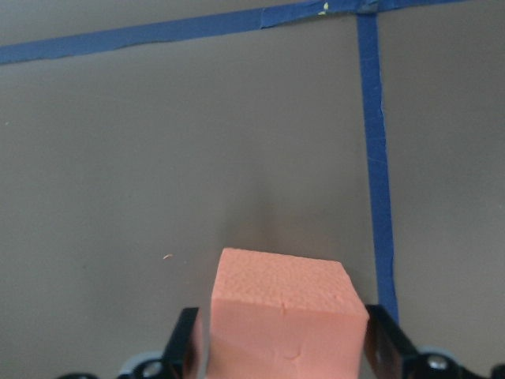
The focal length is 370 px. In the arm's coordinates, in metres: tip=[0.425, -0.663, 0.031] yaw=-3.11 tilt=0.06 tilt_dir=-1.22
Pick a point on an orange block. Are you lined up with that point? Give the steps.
Orange block: pixel (289, 315)
Where the gripper would land: (281, 322)
Error right in the picture: about 0.002 m
Error up in the picture: about 0.015 m
Picture right, in the arm's axes = (cos(yaw), sin(yaw)) = (cos(-3.11), sin(-3.11)) = (-1.000, -0.032)
Picture up, in the arm's axes = (-sin(yaw), cos(yaw)) = (0.032, -1.000)
Move = error right * picture right + error up * picture up = 0.002 * (-1.000, -0.032) + 0.015 * (0.032, -1.000) = (-0.002, -0.015) m
New position = tip + move = (0.425, -0.663) + (-0.002, -0.015) = (0.423, -0.678) m
Length of the move = sqrt((-0.002)^2 + (-0.015)^2) = 0.015 m
Lined up (within 0.02 m)? 0.015 < 0.02, so yes
